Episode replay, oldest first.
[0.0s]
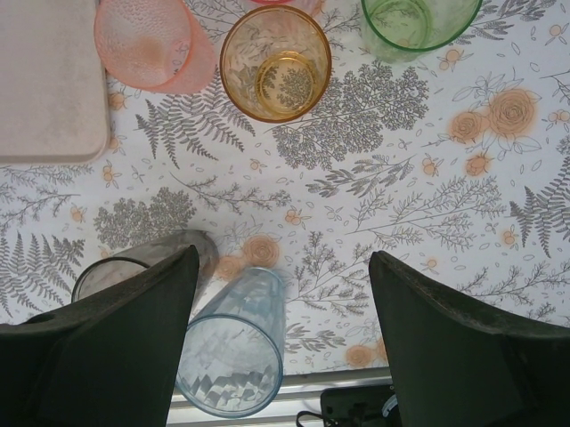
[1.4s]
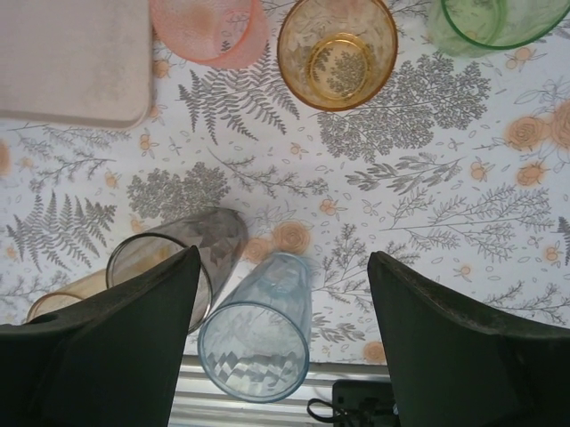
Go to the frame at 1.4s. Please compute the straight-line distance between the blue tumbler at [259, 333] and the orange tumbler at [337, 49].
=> 25.9 centimeters
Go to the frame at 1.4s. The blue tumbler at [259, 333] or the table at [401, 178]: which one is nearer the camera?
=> the blue tumbler
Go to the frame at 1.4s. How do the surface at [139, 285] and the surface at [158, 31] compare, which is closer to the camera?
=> the surface at [139, 285]
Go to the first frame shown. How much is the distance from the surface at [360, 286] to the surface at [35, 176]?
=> 38.1 centimeters
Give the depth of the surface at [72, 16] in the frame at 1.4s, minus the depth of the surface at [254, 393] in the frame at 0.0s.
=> 9.9 centimeters
